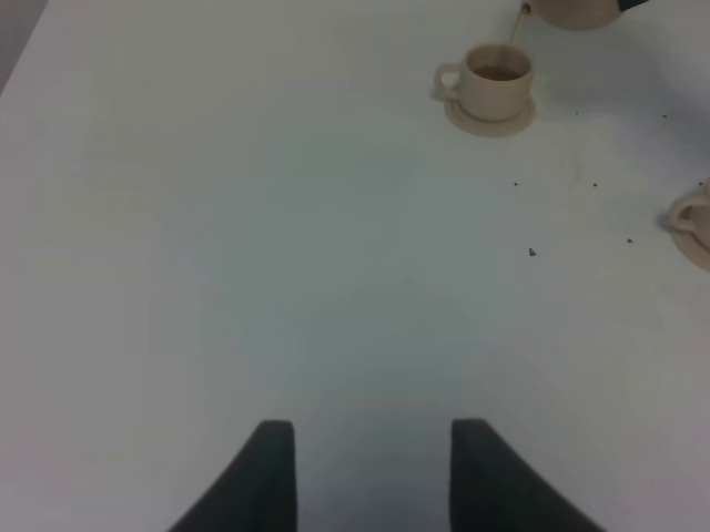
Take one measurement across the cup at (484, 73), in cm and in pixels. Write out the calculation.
Real size ≈ 5.9 cm
Opposite edges: (484, 45), (484, 120)
Apparent size = 120 - 45 = 75 px
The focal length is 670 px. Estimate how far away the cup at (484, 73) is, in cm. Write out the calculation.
Distance from the camera = focal length · real size / apparent size = 670 · 5.9 / 75 = 52.7 cm
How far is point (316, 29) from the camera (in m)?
0.627
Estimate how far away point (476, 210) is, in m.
0.486
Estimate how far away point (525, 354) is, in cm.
40.9
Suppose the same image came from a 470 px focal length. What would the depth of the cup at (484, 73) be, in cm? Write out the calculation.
Distance from the camera = focal length · real size / apparent size = 470 · 5.9 / 75 = 37.0 cm
